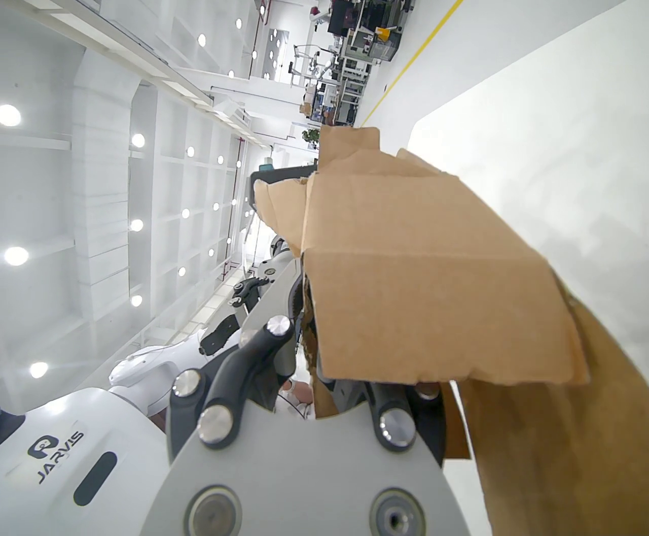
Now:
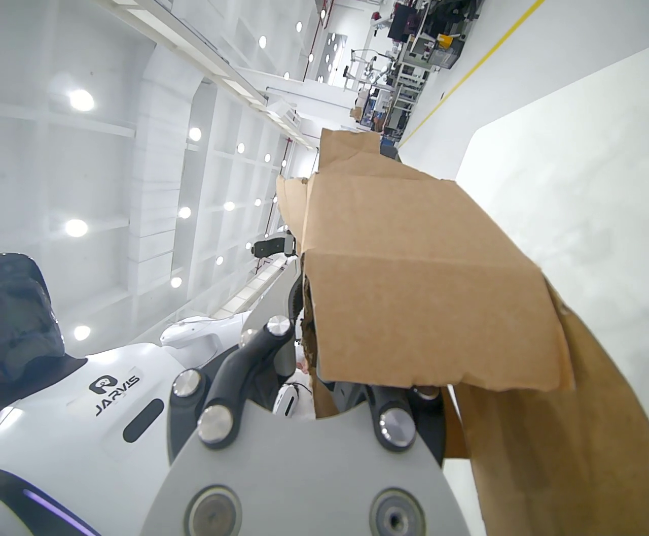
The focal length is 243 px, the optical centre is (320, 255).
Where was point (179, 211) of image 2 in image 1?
[130, 225]
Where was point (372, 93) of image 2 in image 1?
[319, 88]
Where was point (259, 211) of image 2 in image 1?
[219, 216]
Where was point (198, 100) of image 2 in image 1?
[138, 104]
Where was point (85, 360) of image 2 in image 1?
[23, 418]
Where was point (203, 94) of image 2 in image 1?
[142, 98]
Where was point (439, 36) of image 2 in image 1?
[377, 29]
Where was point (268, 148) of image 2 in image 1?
[220, 150]
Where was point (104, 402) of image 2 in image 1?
[46, 467]
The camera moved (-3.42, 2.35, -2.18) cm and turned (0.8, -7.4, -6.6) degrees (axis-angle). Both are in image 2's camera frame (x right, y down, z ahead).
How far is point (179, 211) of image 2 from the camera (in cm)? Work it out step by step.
Match in image 1: (130, 225)
Lens distortion: too large to triangulate
Depth ≈ 480.1 cm
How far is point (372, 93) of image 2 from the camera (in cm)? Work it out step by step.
Match in image 1: (319, 88)
Lens distortion: small
With the camera's turn undone = (319, 88) rotated by (-0.8, 7.4, 6.6) degrees = (370, 94)
Parallax in x = 370 − 372 = -2 px, too small to triangulate
Depth ≈ 445.3 cm
